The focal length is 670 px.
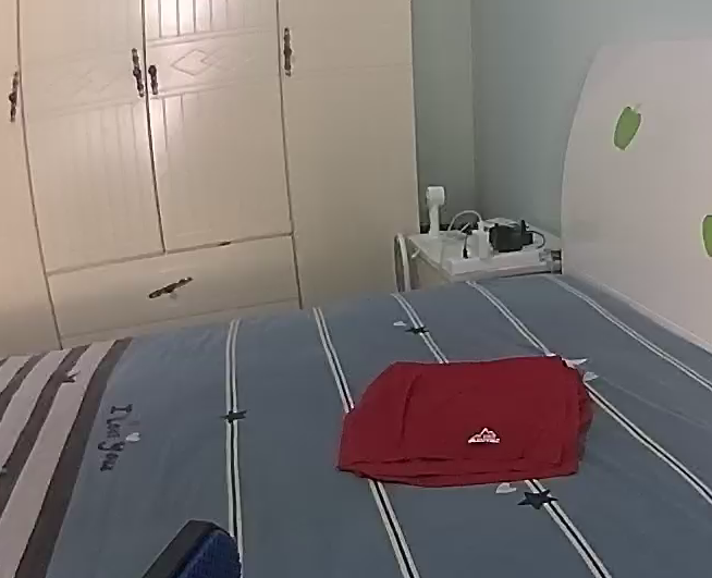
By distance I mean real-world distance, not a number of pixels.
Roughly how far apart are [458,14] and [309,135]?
3.195 ft

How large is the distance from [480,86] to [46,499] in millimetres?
2079

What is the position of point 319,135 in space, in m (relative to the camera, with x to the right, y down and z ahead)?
(-0.118, -0.448, 1.948)

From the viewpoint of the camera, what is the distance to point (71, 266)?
6.231 feet

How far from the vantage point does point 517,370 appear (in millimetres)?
1018

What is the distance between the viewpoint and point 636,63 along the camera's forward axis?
4.219ft

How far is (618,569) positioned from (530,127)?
5.348 ft

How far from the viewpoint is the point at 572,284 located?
4.600 ft

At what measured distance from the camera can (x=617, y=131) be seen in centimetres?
133.4

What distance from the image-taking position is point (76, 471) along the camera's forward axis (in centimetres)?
88.3

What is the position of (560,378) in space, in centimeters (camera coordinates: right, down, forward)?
(30.5, 13.5, 97.1)

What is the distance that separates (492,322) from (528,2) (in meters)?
1.207

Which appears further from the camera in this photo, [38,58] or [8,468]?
[38,58]

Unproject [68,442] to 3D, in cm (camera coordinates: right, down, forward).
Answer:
(-46.1, 22.6, 96.5)

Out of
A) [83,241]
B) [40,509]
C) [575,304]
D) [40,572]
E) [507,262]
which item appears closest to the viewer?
[40,572]

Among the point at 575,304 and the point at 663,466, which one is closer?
the point at 663,466

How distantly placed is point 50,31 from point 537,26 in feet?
4.770

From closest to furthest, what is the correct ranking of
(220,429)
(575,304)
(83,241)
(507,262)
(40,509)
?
(40,509) < (220,429) < (575,304) < (507,262) < (83,241)

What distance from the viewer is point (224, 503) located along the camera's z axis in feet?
2.566

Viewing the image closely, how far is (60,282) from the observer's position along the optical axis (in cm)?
190.5

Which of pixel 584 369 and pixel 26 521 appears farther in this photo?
pixel 584 369

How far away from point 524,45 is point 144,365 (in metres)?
1.486

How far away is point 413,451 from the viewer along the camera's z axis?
84.4 centimetres
